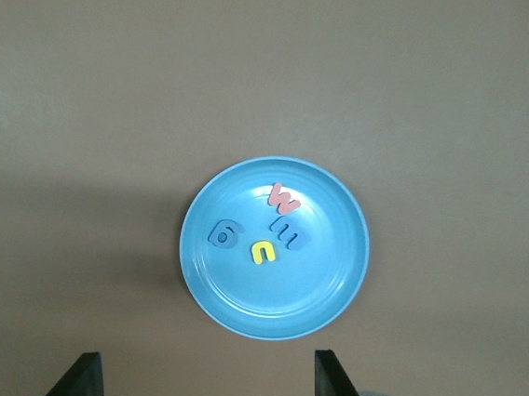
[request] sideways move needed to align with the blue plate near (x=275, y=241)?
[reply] 5.9 cm to the right, more or less.
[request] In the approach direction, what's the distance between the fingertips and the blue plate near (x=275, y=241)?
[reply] It's 23.2 cm.
